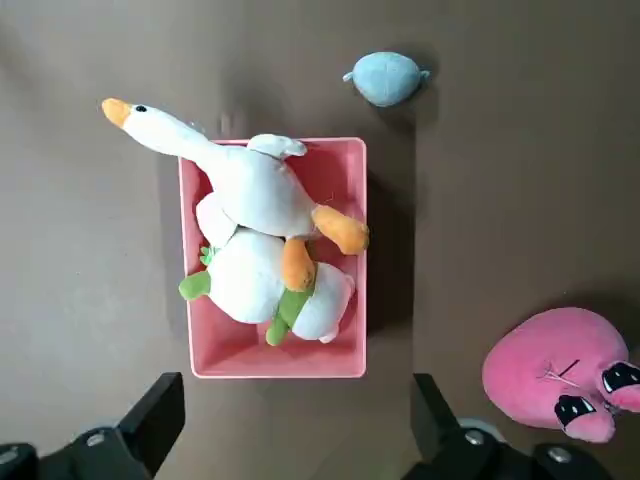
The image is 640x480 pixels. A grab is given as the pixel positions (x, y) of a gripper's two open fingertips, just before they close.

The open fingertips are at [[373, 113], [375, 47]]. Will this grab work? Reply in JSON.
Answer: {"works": true}

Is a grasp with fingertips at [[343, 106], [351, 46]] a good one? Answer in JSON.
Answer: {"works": false, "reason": "slips"}

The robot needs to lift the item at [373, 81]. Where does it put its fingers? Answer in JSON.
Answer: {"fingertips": [[384, 112], [387, 49]]}

